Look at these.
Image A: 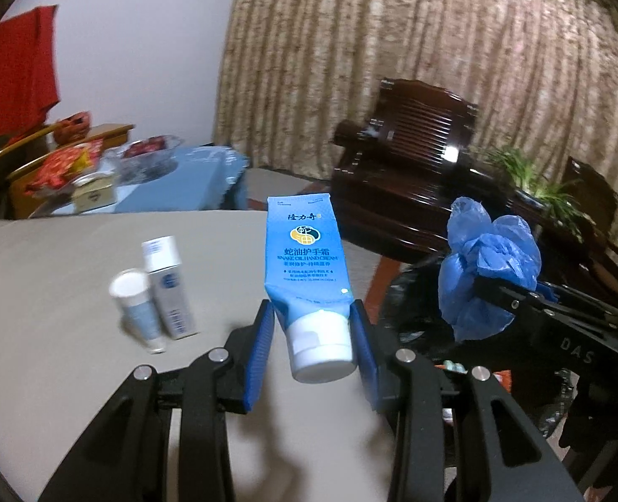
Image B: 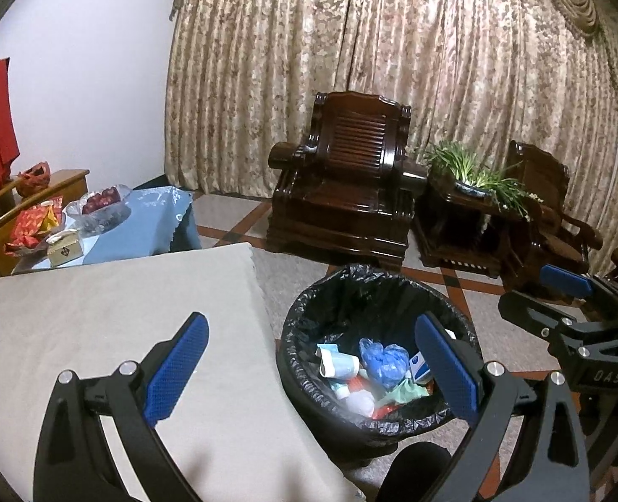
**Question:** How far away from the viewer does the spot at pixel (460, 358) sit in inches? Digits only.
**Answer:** 2.9

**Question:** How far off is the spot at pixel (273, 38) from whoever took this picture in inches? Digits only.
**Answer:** 62.5

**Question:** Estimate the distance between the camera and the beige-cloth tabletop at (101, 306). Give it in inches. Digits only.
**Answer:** 15.6

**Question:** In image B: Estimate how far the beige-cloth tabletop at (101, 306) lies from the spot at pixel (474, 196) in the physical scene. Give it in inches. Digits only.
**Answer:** 69.6

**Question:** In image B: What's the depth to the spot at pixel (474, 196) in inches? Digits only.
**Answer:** 51.9

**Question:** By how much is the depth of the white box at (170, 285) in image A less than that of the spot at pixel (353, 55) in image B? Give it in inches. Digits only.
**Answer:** 51.0

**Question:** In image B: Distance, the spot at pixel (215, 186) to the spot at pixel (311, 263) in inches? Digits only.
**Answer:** 56.0

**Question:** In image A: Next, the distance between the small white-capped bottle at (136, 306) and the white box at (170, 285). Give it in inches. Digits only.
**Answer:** 1.8

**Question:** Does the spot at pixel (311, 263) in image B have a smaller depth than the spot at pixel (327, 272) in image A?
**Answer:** No.

